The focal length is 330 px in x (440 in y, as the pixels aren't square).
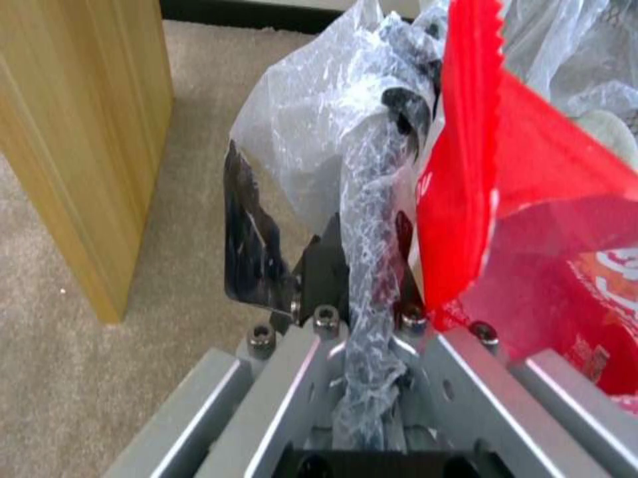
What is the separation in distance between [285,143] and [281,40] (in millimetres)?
789

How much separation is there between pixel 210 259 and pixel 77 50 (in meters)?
0.243

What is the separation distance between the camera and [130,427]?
0.348 meters

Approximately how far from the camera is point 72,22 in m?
0.298

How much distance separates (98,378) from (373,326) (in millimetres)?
393

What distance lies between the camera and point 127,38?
41.9cm

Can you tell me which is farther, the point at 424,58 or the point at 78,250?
the point at 78,250

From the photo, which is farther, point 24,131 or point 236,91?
point 236,91

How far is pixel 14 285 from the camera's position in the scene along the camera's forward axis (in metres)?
0.411

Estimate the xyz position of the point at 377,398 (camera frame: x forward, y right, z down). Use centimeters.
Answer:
(9.8, 1.7, 3.5)

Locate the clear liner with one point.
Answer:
(365,218)

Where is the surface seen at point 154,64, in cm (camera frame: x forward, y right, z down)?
(52.9, -27.2, -21.8)

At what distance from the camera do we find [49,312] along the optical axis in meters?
0.400

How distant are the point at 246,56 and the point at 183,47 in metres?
0.146

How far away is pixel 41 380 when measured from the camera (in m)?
0.359

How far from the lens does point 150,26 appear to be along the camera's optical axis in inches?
20.19

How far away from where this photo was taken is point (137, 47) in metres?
0.455

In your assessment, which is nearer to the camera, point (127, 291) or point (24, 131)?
point (24, 131)
